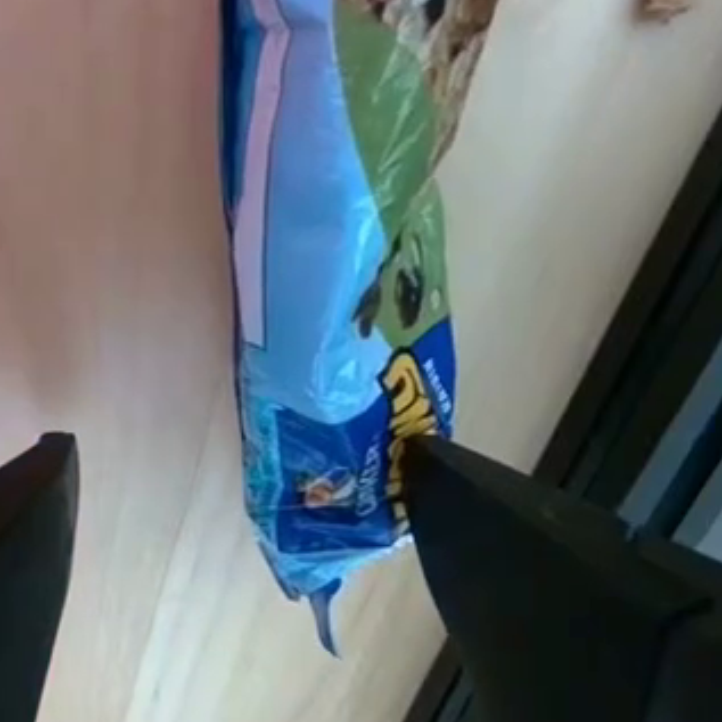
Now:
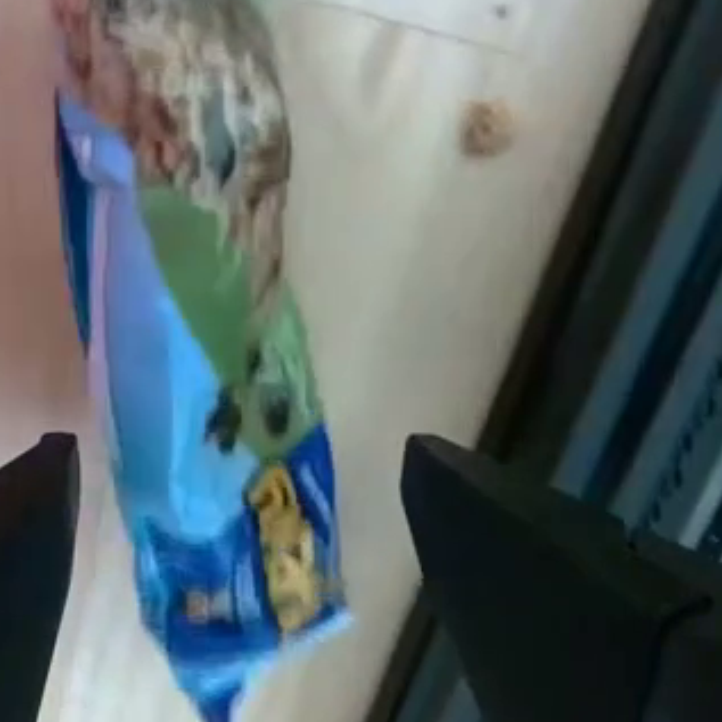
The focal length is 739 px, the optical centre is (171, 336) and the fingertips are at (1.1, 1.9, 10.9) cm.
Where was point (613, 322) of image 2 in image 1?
out of view
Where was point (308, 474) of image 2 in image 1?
[432, 370]
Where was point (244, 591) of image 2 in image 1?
[369, 477]
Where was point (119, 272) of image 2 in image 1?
[291, 126]
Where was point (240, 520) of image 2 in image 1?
[374, 404]
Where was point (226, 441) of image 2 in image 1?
[365, 325]
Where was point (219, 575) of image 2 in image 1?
[346, 460]
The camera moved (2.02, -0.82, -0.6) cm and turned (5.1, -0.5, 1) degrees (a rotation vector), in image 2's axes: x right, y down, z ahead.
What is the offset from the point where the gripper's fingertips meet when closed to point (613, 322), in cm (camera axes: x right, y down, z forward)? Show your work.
In image 1: out of view, so can't triangulate
Estimated depth ≈ 11.1 cm
Right of the camera = (x - centre x) · depth / focal length = (613 - 171) · 11.1 / 739 = 6.6 cm
Down from the camera = (y - centre y) · depth / focal length = (322 - 336) · 11.1 / 739 = -0.2 cm
Offset = (right, down, depth) - fingertips = (6.6, -0.2, 11.1) - (1.1, 1.9, 10.9) = (5.5, -2.1, 0.2) cm
Between the fingers? no
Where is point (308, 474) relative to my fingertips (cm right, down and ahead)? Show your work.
In image 1: (432, 370)
Lens distortion: small
Without the rotation = (432, 370) rotated by (-5.1, 0.5, -1) degrees = (443, 432)
Disparity in x = 443 - 308 = 135 px
Pixels from centre = 443 - 171 = 272 px
Depth = (focal length · move right - pixels from centre · move ahead) / disparity = (739 · 2.02 - 272 · (-0.6)) / 135 = (1492.78 - (-163.2)) / 135 = 1655.98 / 135 = 12.3 cm
Right of the camera = (x - centre x) · depth / focal length = (308 - 171) · 12.3 / 739 = 2.3 cm
Down from the camera = (y - centre y) · depth / focal length = (474 - 336) · 12.3 / 739 = 2.3 cm
Offset = (right, down, depth) - fingertips = (2.3, 2.3, 12.3) - (1.1, 1.9, 10.9) = (1.2, 0.4, 1.4) cm
Between the fingers? maybe
